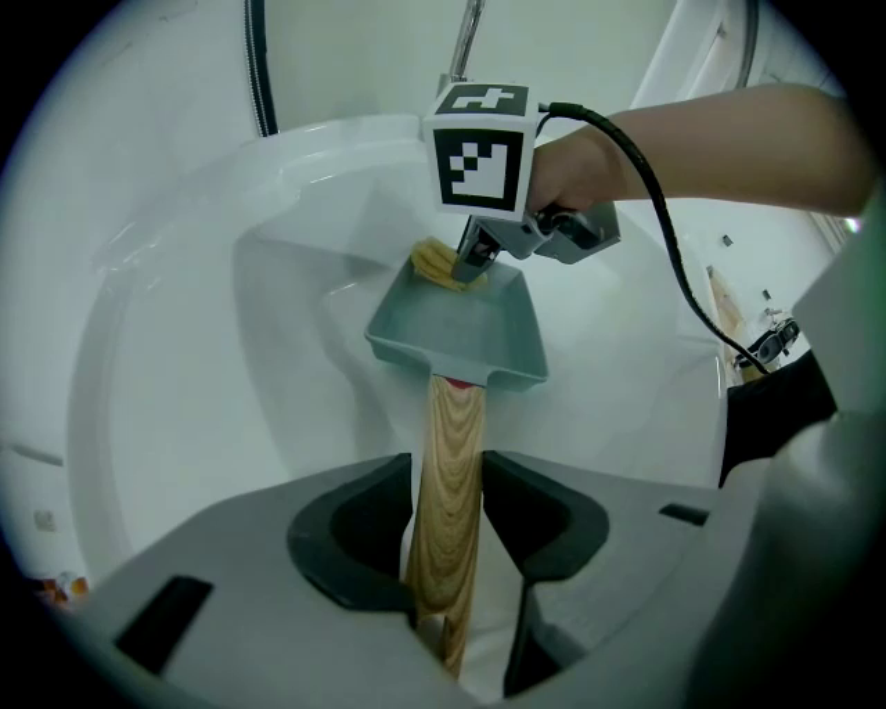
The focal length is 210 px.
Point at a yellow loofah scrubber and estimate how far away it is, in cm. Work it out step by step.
Location: (440, 263)
Endpoints: (438, 284), (454, 252)
Apparent span = sqrt((454 - 438)**2 + (284 - 252)**2) = 36 px
Real span ~ 4.7 cm
Distance from the camera = focal length * real span / apparent span = 210 * 4.7 / 36 = 27.4 cm
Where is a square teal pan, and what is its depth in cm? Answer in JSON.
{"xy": [461, 328], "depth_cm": 24.0}
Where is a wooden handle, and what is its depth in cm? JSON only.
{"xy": [453, 478], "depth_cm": 9.0}
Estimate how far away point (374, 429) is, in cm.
17.6
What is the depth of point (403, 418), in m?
0.188
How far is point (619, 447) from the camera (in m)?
0.195
